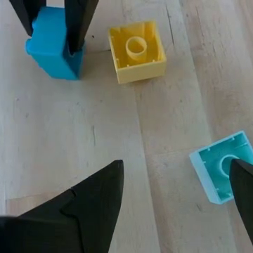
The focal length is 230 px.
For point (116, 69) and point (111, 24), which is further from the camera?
point (111, 24)

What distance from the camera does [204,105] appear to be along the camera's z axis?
0.502 feet

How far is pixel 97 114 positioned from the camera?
156mm

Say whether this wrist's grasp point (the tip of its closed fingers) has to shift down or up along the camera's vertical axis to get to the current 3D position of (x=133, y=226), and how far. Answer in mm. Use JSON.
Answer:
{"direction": "down", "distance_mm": 40}

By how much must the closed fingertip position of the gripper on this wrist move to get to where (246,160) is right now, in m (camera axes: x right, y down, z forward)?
(0.044, 0.000, 0.016)

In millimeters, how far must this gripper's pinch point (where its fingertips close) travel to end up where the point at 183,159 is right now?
40

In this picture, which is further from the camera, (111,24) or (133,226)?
(111,24)

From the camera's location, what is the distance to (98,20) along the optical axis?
175 mm

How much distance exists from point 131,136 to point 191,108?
0.148ft

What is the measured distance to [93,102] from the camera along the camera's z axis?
0.159 metres

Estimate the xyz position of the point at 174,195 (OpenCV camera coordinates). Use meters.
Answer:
(0.030, 0.044, 0.140)

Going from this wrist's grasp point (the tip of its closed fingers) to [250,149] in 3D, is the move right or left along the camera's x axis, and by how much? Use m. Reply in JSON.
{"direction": "right", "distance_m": 0.046}

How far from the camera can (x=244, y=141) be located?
0.123 m

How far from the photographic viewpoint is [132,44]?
14.6 cm

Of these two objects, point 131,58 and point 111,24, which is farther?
point 111,24

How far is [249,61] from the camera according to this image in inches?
6.27

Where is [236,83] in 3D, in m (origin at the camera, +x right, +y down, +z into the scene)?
(0.080, -0.031, 0.156)

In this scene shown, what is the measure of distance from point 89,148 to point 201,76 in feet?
0.304

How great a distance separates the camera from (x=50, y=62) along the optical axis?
0.467 feet

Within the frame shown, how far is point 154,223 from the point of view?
13.7cm

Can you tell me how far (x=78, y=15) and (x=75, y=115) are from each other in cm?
6.1

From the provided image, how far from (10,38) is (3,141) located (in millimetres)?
75

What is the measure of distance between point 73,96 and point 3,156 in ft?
0.189

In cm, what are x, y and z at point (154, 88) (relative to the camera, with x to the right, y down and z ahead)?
(2.0, -2.7, 15.9)

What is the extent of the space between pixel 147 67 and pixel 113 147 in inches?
2.17
